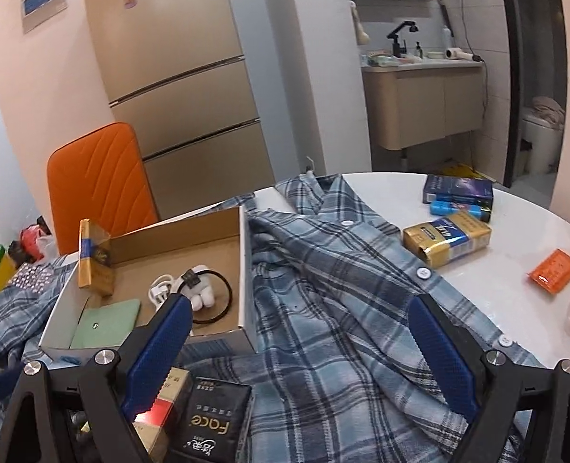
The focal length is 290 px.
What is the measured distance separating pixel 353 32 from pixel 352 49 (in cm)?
8.0

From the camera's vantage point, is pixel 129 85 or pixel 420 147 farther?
pixel 420 147

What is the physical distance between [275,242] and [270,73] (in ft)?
4.571

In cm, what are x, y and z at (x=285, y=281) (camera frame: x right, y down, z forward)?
(0.1, 5.0, 28.8)

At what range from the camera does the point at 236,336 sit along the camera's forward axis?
0.204 m

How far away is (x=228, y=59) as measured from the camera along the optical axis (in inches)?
34.24

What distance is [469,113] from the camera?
1.294 meters

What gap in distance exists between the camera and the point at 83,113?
3.904ft

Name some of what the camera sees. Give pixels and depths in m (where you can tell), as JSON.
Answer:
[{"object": "white round table", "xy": [515, 294], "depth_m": 0.199}, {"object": "gold pack", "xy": [448, 237], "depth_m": 0.250}, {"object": "blue plaid shirt", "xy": [339, 322], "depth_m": 0.224}, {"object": "orange packet", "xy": [553, 270]}, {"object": "blue box", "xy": [458, 189], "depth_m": 0.323}, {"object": "orange chair", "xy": [101, 189], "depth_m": 0.597}]

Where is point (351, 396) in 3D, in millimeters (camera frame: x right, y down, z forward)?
(42, 108, 165)

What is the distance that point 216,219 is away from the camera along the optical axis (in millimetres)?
352

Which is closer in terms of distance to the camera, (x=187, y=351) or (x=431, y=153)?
(x=187, y=351)

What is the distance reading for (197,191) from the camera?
1.083 meters

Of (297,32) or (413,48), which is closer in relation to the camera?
(297,32)

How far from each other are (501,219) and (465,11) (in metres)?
1.813

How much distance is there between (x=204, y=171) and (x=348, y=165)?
2.117 ft

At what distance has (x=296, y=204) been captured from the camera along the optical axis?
0.400 m

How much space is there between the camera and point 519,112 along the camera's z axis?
48.84 inches
